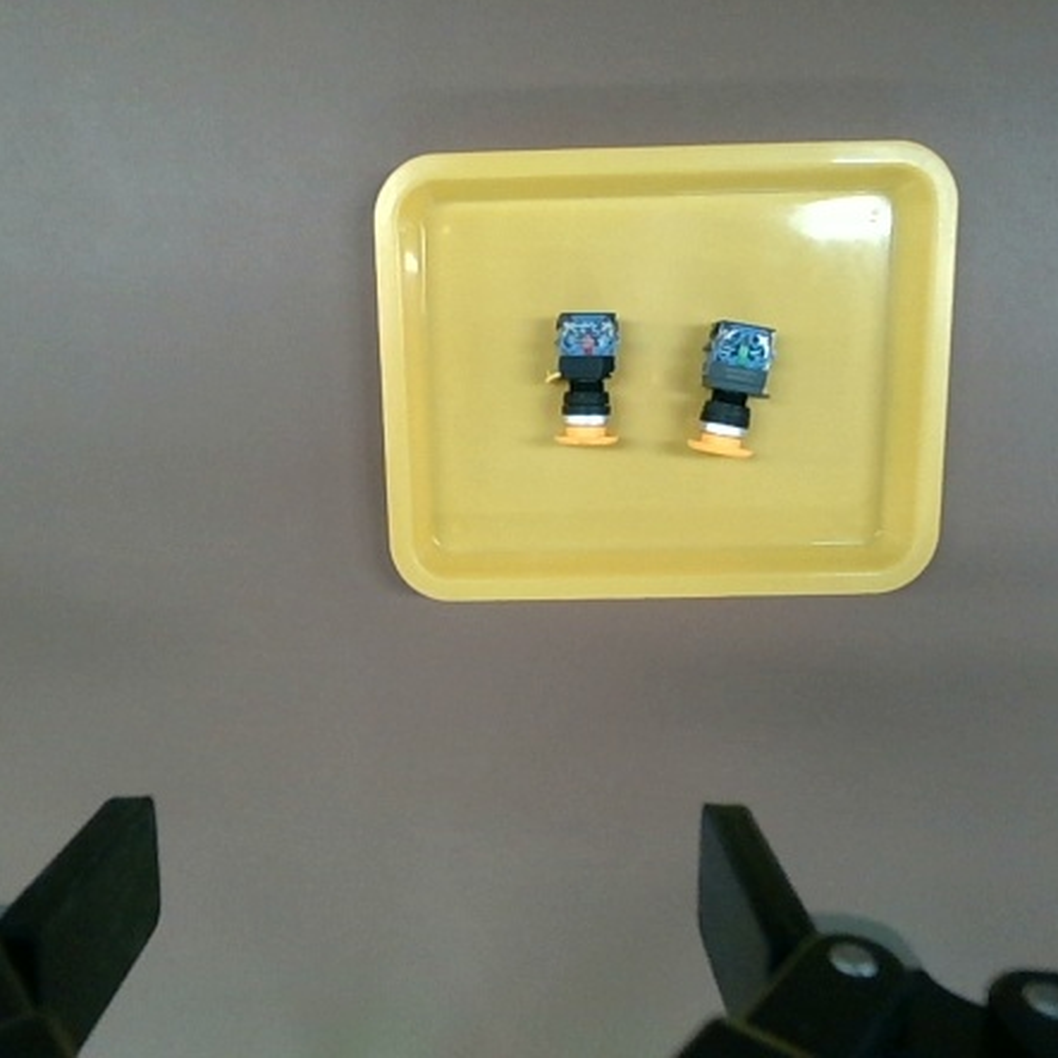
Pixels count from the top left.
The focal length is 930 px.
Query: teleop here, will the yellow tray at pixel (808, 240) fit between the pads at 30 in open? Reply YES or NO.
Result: YES
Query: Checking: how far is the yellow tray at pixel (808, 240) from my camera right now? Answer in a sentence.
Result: The distance from the camera to the yellow tray at pixel (808, 240) is 21.7 in.
